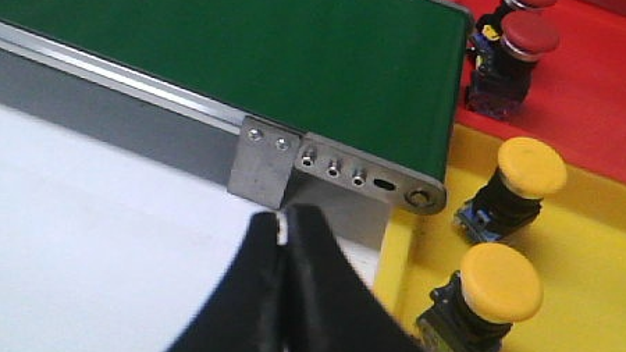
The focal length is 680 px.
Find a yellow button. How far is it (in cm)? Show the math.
Position in the image: (500, 280)
Edges: (462, 283), (540, 283)
Size in pixels = 540 - 462 = 78 px
Physical size ≈ 3.6 cm
Depth = focal length * physical size / size in pixels = 680 * 3.6 / 78 = 31.4 cm
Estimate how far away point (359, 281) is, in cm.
8.8
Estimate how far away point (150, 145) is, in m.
0.422
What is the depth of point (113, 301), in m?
0.350
